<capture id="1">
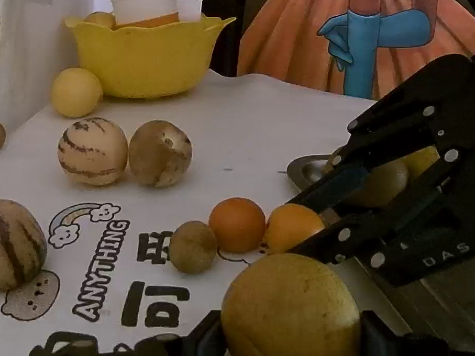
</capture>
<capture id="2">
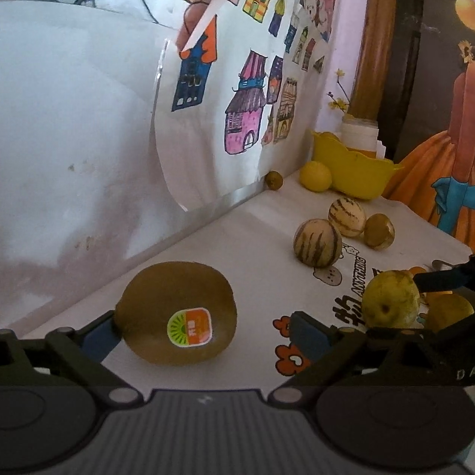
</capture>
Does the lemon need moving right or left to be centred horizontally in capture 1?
right

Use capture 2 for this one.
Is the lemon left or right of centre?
right

